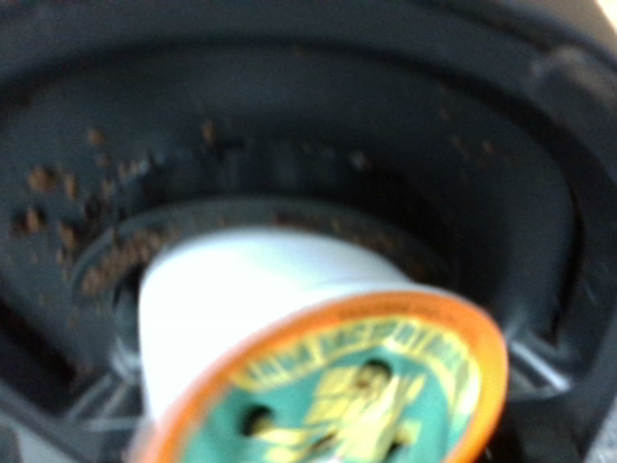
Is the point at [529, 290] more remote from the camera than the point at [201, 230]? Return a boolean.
true
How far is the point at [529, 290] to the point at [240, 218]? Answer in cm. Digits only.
5.3
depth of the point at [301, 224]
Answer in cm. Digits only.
7.3
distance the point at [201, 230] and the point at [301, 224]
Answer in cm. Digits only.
1.3
